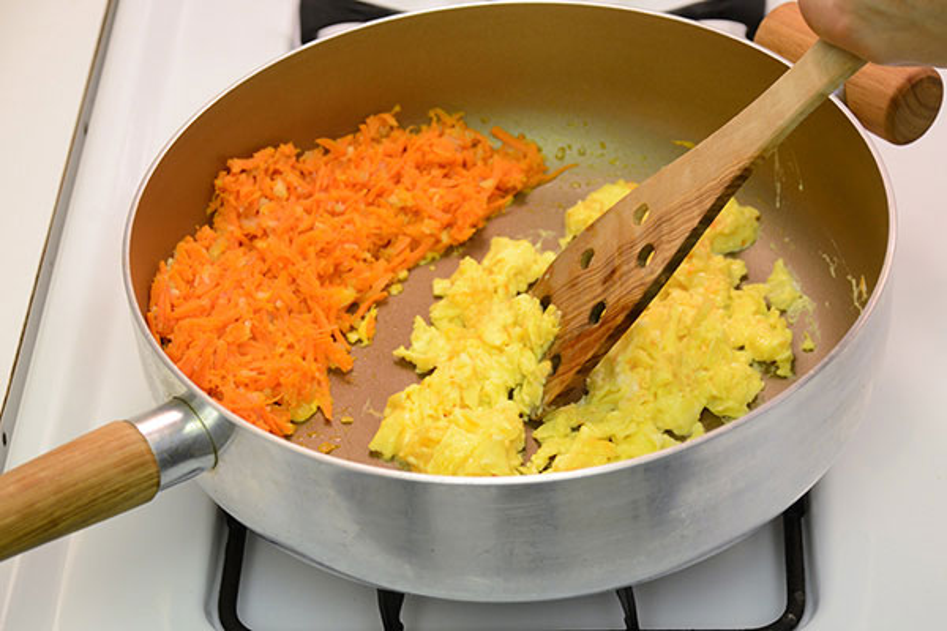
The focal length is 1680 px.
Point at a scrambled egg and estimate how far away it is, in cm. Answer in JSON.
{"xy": [625, 384], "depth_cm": 60.6}
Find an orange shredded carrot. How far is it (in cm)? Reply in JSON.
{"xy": [321, 253], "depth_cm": 66.0}
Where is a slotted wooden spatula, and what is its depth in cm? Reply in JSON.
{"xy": [670, 220], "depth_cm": 56.8}
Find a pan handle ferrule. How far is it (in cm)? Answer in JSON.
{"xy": [177, 442], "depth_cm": 50.6}
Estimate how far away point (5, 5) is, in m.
0.724
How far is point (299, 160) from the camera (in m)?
0.687
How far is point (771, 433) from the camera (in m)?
0.497
